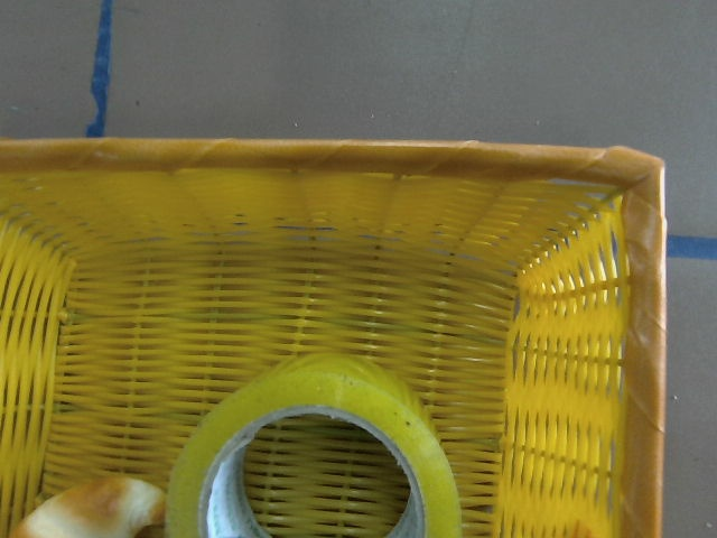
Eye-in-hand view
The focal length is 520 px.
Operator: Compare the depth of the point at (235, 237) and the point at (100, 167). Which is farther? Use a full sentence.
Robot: Of the point at (235, 237) and the point at (100, 167), the one farther from the camera is the point at (235, 237).
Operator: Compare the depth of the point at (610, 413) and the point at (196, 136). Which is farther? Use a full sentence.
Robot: Of the point at (610, 413) and the point at (196, 136), the one farther from the camera is the point at (196, 136).
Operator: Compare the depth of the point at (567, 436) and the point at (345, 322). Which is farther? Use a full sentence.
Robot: Of the point at (567, 436) and the point at (345, 322), the one farther from the camera is the point at (345, 322).
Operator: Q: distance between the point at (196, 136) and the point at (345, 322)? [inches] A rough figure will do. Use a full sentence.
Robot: The point at (345, 322) lies at a distance from the point at (196, 136) of about 5 in.
